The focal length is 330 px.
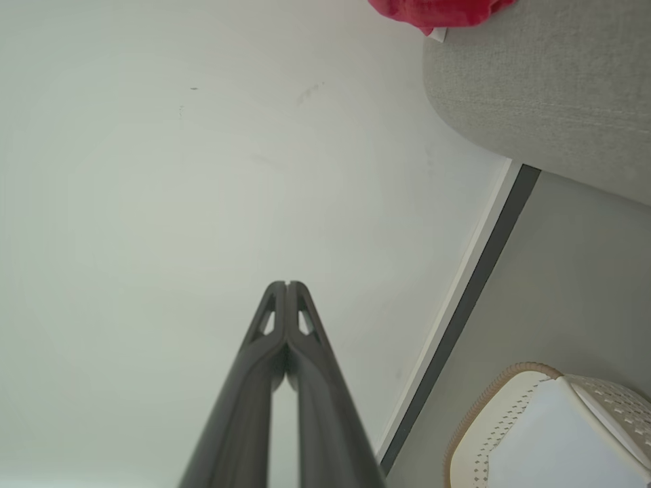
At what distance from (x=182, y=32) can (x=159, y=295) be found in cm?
42.8

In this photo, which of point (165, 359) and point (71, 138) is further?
point (165, 359)

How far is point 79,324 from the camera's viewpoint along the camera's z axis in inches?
22.99

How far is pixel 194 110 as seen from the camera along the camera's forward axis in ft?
1.601

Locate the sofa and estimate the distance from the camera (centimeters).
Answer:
[571,95], 20.4 centimeters

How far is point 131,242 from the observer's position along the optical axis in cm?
54.4

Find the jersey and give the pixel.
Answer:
(438, 11)

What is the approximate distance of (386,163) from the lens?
1.860 ft

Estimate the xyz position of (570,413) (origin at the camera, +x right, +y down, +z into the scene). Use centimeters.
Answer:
(30.6, 21.1, 41.1)

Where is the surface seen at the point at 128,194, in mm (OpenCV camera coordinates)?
(-322, -82, 514)

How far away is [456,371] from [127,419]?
77.1 cm

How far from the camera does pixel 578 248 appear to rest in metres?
0.536

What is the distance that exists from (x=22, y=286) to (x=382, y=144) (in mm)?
688

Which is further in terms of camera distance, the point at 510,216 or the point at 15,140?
the point at 510,216

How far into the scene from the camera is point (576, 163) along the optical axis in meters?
0.242

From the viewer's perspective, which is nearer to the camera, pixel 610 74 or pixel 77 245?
pixel 610 74

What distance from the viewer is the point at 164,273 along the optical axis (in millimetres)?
576

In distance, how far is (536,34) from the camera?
21.9cm

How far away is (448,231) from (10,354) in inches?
35.69
